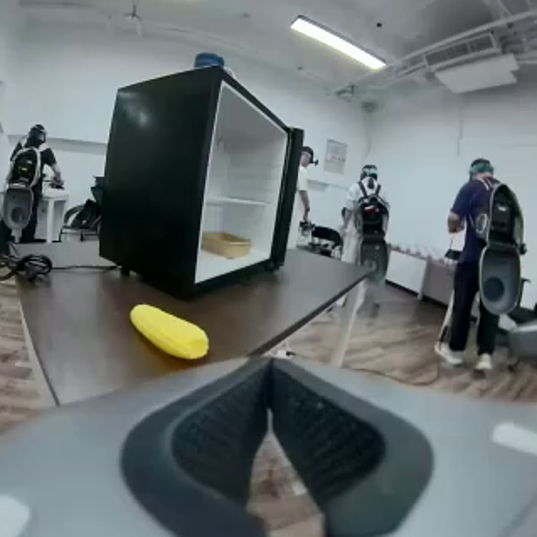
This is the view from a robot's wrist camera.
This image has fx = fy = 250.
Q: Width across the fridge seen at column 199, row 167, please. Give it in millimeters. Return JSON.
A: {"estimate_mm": 591}
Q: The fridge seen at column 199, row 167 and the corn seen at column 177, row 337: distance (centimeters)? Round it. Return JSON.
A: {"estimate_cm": 32}
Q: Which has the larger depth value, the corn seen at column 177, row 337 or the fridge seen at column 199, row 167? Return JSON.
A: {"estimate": "fridge"}
